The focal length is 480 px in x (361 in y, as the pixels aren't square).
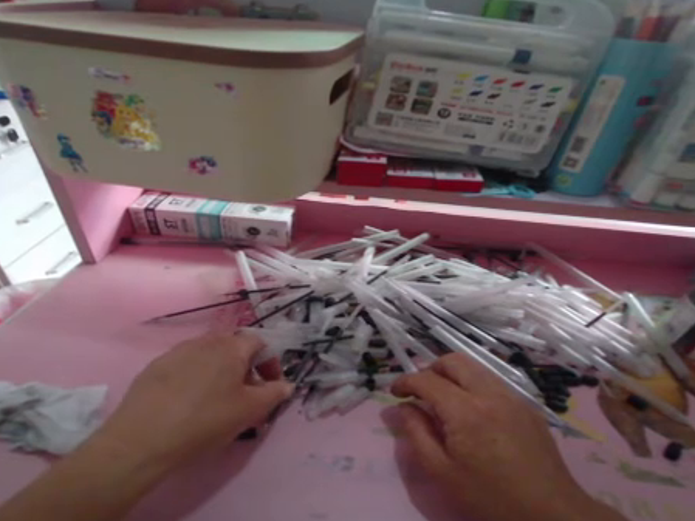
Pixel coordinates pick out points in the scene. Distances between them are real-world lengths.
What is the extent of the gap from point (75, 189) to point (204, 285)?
16.6 cm

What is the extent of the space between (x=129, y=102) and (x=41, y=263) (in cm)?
101.9

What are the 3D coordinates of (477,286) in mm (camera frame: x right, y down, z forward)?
(116, 30, 441)

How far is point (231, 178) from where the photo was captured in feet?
1.042

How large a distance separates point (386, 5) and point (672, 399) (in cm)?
44.0

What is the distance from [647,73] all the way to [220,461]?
0.443m

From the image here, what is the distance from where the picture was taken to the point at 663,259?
0.523 m

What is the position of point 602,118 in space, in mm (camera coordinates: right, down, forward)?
(183, -137, 341)

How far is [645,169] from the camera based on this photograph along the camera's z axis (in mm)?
348

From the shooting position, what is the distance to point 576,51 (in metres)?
0.322

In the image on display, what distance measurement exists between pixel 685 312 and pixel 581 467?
0.203 metres

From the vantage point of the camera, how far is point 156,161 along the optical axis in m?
0.312

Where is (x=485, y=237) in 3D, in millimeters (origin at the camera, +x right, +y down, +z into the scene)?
(155, -36, 547)

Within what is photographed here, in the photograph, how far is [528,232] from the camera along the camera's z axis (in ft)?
1.783

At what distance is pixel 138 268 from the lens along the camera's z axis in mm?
495

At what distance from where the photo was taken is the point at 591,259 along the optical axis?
1.740 ft

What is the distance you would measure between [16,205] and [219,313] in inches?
32.14

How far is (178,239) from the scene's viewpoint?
547 mm
